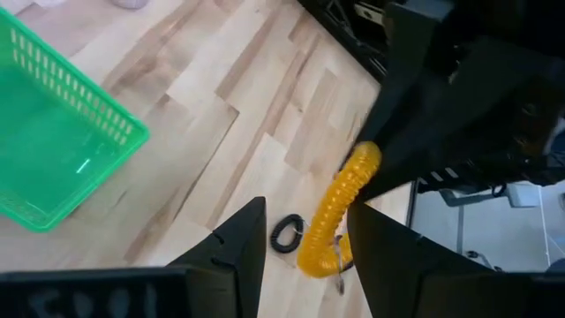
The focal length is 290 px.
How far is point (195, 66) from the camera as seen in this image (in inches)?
14.51

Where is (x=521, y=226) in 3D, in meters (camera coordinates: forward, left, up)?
(2.880, -2.407, -0.661)

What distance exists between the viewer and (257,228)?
0.08 meters

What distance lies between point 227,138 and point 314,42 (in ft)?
0.90

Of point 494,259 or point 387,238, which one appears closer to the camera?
point 387,238

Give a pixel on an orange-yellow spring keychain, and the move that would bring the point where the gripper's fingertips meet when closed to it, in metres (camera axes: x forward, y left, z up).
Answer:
(340, 208), offset (0.011, -0.013, -0.001)

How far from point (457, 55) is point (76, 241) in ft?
1.03

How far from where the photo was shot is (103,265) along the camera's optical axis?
0.851 feet

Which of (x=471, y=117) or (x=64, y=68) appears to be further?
(x=64, y=68)

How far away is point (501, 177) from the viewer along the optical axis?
708 mm

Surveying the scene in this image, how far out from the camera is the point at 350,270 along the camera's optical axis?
42.1cm

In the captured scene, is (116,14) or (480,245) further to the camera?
(480,245)

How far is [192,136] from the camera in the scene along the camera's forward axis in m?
0.34

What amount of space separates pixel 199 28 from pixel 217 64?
0.182 feet

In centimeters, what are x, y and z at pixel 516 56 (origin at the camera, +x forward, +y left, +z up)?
(9.0, -7.4, 3.3)

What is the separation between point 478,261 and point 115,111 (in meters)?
2.71

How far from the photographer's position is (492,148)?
4.69 inches

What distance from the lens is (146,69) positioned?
33.2cm
